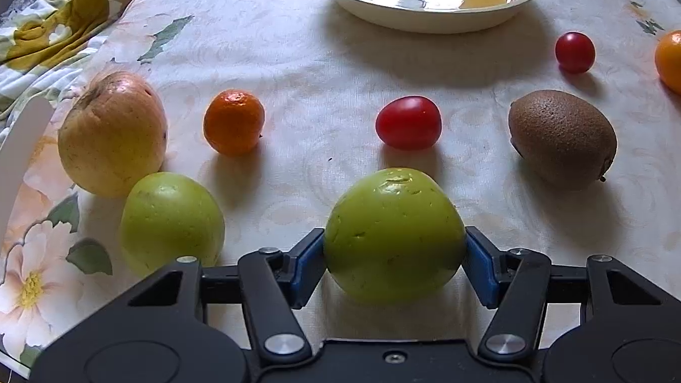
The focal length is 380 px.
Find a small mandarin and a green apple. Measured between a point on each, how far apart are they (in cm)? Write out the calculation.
Small mandarin: pixel (233, 122), depth ≈ 18.0 cm
Green apple: pixel (394, 232), depth ≈ 11.5 cm
Difference in the image plane ≈ 9.2 cm
Depth difference = 18.0 − 11.5 = 6.5 cm
Total distance = √(difference in the image plane² + depth difference²) = √(9.2² + 6.5²) = 11.3 cm
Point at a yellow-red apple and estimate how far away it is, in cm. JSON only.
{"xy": [114, 133], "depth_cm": 14.6}
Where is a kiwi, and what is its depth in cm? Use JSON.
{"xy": [562, 135], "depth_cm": 16.5}
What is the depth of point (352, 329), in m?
0.143
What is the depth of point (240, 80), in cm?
23.9
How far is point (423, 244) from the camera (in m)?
0.115
